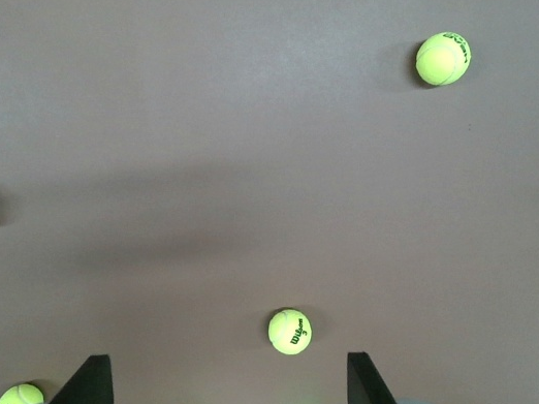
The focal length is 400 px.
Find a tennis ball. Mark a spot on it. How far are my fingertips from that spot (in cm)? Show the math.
Where the fingertips would meet: pixel (230, 359), depth ≈ 16.4 cm
Tennis ball: pixel (443, 56), depth ≈ 50.5 cm
Ahead = object depth − fingertip depth = 50.5 − 16.4 = 34.1 cm
Right of the fingertips ≈ 24.9 cm
Down from the fingertips ≈ -26.0 cm
Straight-line distance = √(ahead² + right² + down²) = √(34.1² + 24.9² + (-26.0)²) = 49.6 cm
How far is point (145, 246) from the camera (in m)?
0.622
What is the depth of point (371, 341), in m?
0.675
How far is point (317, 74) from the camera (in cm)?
56.2
